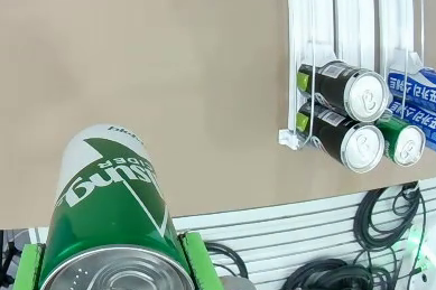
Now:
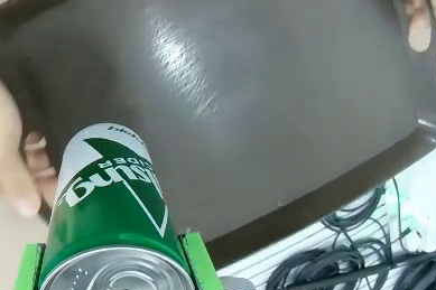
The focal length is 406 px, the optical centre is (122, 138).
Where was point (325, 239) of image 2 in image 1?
[350, 252]
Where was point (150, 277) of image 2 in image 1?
moved
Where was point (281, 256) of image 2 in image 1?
[309, 256]
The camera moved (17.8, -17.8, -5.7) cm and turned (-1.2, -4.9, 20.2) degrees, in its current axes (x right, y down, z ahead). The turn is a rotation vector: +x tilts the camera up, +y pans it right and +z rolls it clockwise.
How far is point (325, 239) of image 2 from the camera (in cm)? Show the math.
Same point in image 1: (350, 252)
Lens distortion: too large to triangulate
Depth ~ 77.9 cm
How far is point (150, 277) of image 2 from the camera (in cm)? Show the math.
Same point in image 1: it moved, so can't triangulate
Depth ~ 11.5 cm
